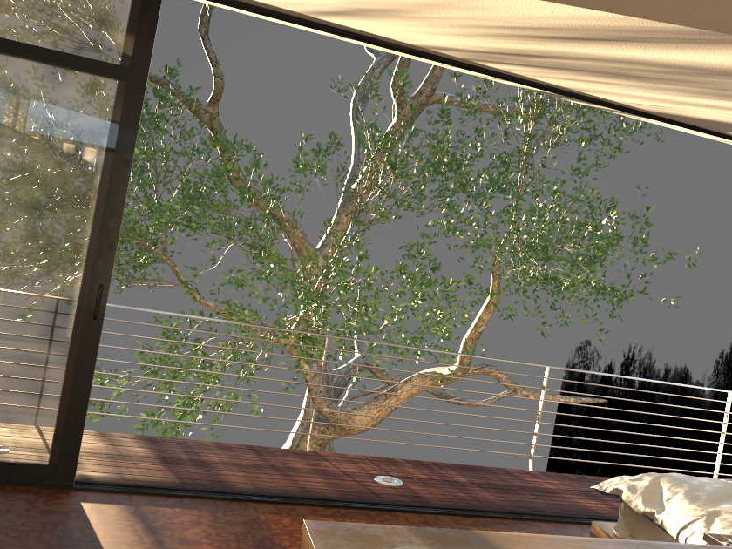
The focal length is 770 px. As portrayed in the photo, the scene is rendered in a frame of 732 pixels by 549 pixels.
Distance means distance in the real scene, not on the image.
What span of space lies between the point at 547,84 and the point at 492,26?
1.63m

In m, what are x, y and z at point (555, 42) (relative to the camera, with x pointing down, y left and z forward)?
(-0.84, -0.68, 2.71)

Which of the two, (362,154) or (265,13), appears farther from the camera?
(362,154)

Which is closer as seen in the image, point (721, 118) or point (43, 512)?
point (43, 512)

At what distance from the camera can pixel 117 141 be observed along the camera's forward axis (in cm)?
380

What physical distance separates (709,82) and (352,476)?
3.11 metres

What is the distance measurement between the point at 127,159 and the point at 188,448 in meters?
1.88

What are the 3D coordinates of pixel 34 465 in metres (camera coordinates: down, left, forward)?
(0.90, 1.56, 3.84)

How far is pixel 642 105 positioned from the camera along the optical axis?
406 centimetres

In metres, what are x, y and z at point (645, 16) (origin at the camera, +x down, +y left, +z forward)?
(-0.68, -0.74, 1.96)

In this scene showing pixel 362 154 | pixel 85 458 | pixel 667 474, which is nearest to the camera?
pixel 667 474

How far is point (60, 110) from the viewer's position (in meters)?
3.74

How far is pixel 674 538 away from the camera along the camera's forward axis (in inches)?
129

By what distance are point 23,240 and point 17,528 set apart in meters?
1.28

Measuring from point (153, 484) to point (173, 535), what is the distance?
2.08ft

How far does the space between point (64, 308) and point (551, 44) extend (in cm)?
256

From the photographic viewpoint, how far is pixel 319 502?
13.8 feet

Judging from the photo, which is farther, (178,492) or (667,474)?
(178,492)

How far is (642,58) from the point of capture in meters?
2.59

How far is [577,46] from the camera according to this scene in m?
2.68

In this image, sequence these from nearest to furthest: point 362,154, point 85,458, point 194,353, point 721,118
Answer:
point 721,118
point 85,458
point 194,353
point 362,154

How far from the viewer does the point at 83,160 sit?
378 centimetres

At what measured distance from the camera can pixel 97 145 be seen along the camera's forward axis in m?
3.79
